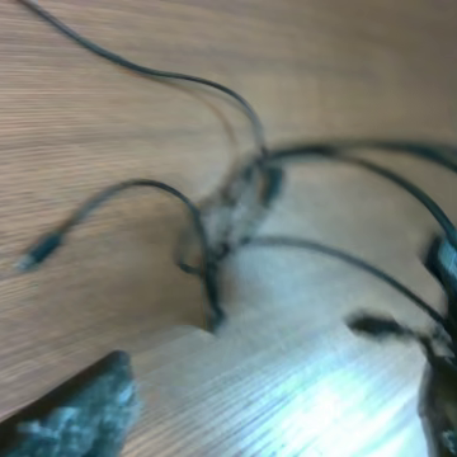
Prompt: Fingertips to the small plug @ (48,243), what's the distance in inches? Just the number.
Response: 7.4

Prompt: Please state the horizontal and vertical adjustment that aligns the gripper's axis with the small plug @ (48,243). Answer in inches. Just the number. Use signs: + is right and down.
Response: -5.1, 1.4

